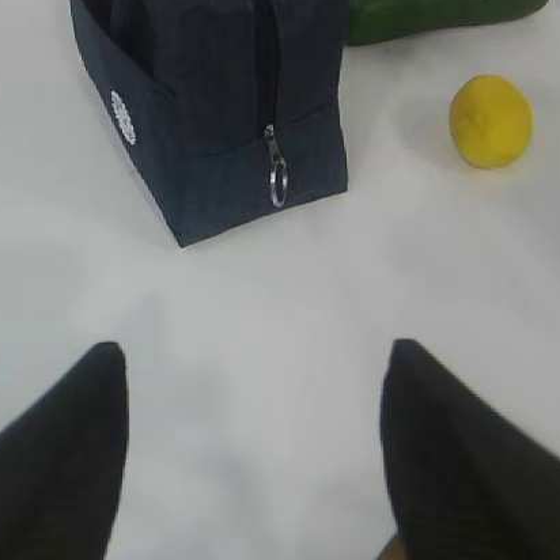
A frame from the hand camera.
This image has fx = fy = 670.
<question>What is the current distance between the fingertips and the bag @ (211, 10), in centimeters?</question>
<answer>~20.8 centimeters</answer>
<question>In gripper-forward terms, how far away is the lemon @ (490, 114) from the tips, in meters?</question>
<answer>~0.322 meters</answer>
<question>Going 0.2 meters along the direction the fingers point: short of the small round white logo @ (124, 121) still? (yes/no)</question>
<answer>yes</answer>
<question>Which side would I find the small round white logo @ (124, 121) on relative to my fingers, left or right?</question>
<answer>left</answer>
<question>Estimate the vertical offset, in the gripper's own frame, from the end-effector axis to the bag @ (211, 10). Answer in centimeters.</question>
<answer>5.0 centimeters up</answer>
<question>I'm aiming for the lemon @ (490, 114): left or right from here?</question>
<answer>right</answer>
